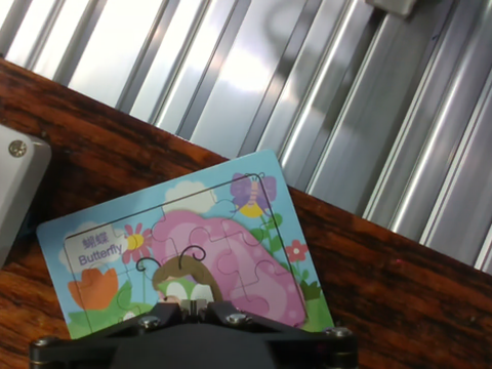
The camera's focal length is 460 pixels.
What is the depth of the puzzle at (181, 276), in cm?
27.0
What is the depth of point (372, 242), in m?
0.284
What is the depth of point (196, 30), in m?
0.284
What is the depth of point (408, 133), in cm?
28.9
